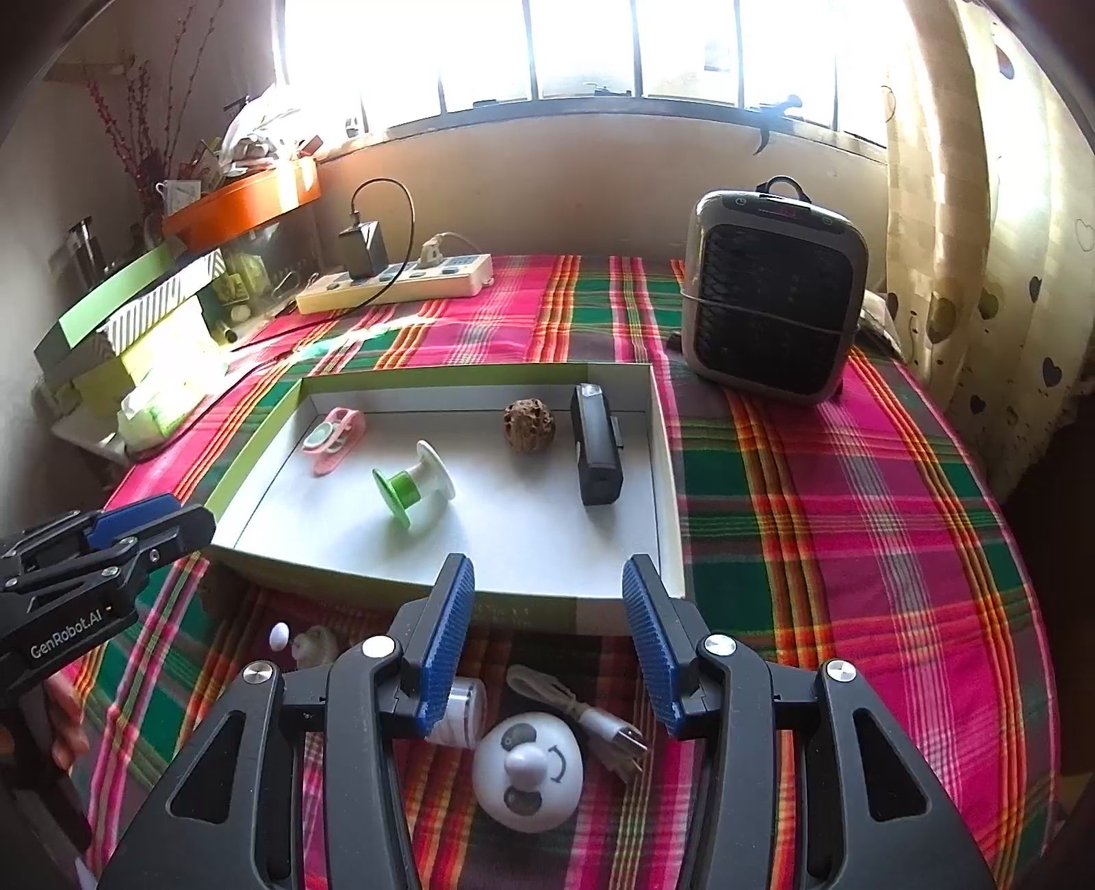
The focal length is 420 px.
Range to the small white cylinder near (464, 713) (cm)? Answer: 11.8 centimeters.
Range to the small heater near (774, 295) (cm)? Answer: 20.7 centimeters.
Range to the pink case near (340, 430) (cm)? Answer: 23.8 centimeters.
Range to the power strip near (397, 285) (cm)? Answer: 42.0 centimeters.
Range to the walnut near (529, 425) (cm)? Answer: 22.0 centimeters.
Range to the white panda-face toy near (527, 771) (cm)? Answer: 10.5 centimeters.
